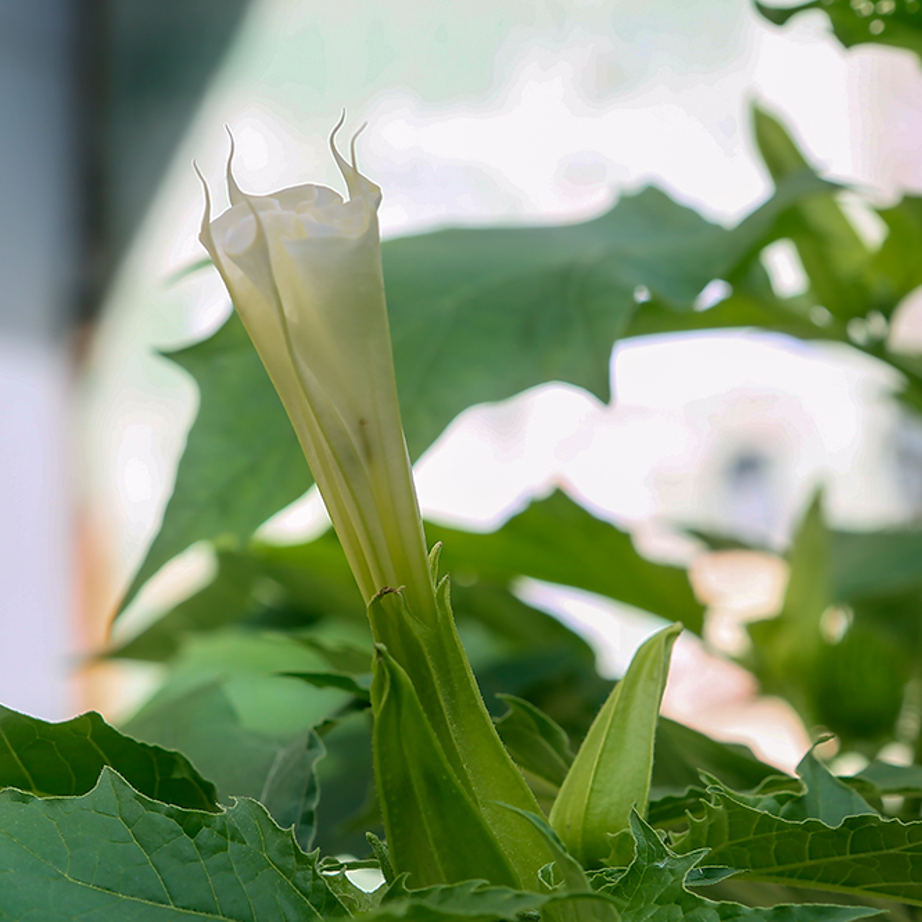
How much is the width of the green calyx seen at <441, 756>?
It's about 1.4 cm across.
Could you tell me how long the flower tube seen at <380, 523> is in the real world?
Maybe 7.9 cm.
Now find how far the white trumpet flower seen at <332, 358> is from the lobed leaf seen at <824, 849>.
Estimated: 7.6 cm.
